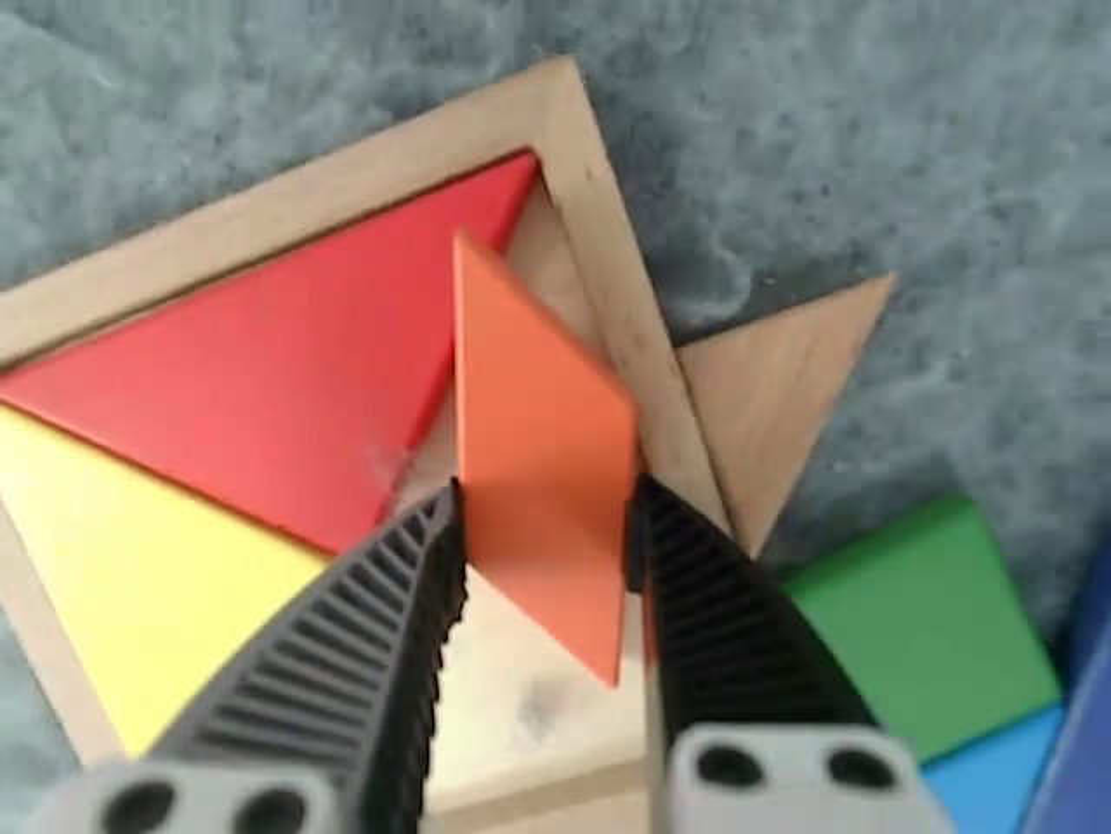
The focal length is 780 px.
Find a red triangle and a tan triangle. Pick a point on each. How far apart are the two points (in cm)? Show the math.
Red triangle: pixel (262, 391), depth ≈ 12.5 cm
Tan triangle: pixel (773, 391), depth ≈ 11.9 cm
Gap across the image ≈ 7.9 cm
Depth gap = 12.5 - 11.9 = 0.6 cm
Total distance = sqrt(gap across the image^2 + depth gap^2) = sqrt(7.9^2 + 0.6^2) = 7.9 cm
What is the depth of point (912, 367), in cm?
12.4
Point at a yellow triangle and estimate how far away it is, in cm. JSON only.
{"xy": [122, 575], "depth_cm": 13.1}
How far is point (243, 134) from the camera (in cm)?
12.6
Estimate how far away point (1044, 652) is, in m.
0.12
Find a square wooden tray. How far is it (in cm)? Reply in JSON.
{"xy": [599, 174], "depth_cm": 11.7}
